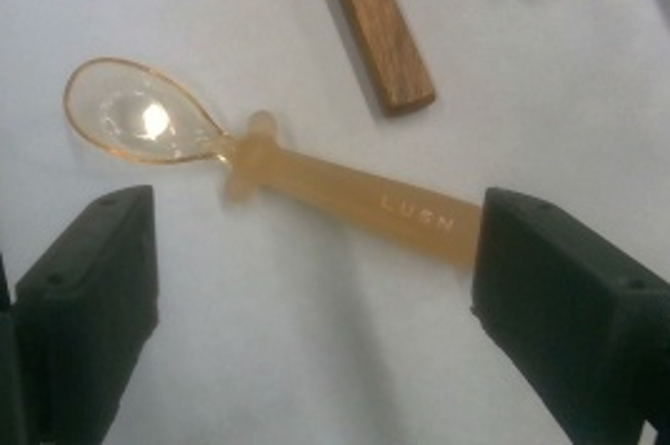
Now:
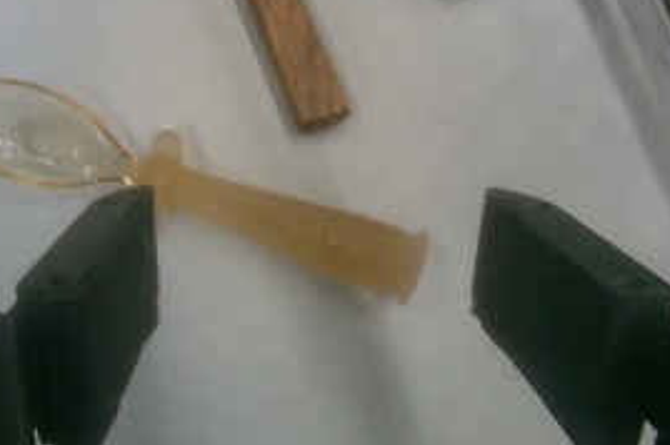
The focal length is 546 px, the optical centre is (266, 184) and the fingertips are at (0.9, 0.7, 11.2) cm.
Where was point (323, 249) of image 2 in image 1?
[417, 226]
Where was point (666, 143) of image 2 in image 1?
out of view
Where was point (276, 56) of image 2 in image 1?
[366, 42]
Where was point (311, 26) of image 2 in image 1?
[399, 15]
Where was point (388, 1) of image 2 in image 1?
out of view
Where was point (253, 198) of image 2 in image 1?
[345, 176]
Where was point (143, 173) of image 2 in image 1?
[240, 151]
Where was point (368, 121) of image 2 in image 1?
[451, 107]
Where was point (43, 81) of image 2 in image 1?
[144, 61]
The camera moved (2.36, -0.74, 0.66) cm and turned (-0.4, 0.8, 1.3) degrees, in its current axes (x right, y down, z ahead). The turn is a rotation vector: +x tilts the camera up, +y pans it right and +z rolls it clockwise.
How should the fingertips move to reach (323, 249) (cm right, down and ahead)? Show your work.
Match in image 1: (417, 226)
Lens distortion: small
With the camera's turn undone = (417, 226) rotated by (0.4, -0.8, -1.3) degrees = (410, 219)
Parallax in x = 410 - 323 = 87 px
Pixels from centre = 410 - 266 = 144 px
Depth = (focal length · move right - pixels from centre · move ahead) / parallax = (546 · 2.36 - 144 · 0.66) / 87 = (1288.56 - 95.04) / 87 = 1193.52 / 87 = 13.7 cm
Right of the camera = (x - centre x) · depth / focal length = (323 - 266) · 13.7 / 546 = 1.4 cm
Down from the camera = (y - centre y) · depth / focal length = (249 - 184) · 13.7 / 546 = 1.6 cm
From the fingertips = (right, down, depth) - fingertips = (1.4, 1.6, 13.7) - (0.9, 0.7, 11.2) = (0.5, 0.9, 2.5) cm
Between the fingers? no
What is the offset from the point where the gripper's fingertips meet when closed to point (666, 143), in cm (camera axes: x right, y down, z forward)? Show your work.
Match in image 1: out of view, so can't triangulate
Estimated depth ≈ 16.1 cm
Right of the camera = (x - centre x) · depth / focal length = (666 - 266) · 16.1 / 546 = 11.8 cm
Down from the camera = (y - centre y) · depth / focal length = (143 - 184) · 16.1 / 546 = -1.2 cm
From the fingertips = (right, down, depth) - fingertips = (11.8, -1.2, 16.1) - (0.9, 0.7, 11.2) = (10.9, -1.9, 4.9) cm
Between the fingers? no
